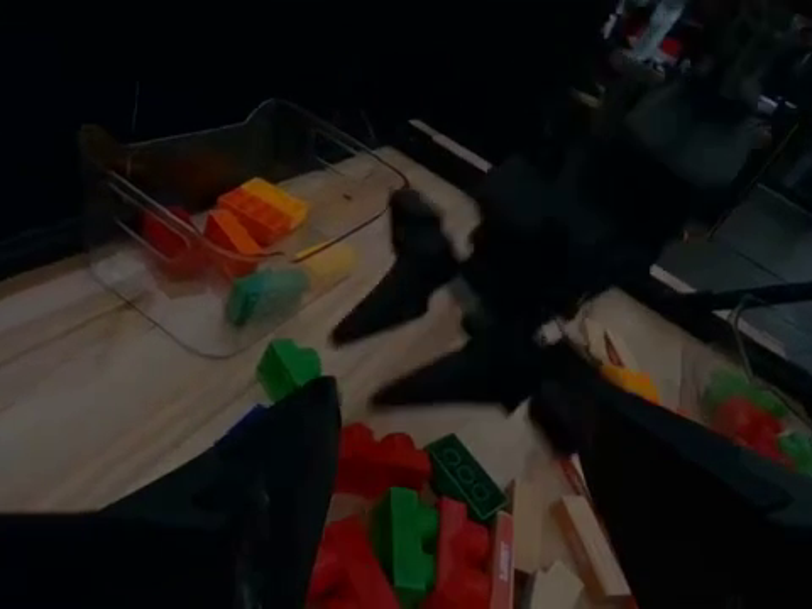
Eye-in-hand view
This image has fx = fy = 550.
Operator: If you scanned the image starting at its left edge, which would you reach last, the orange brick at (x=224, y=229) or the green brick at (x=464, y=482)?
Robot: the green brick
Operator: Would a small leftward shift of the gripper, as seen by the wrist camera, take it away from or toward the orange brick at (x=224, y=229)?
Robot: toward
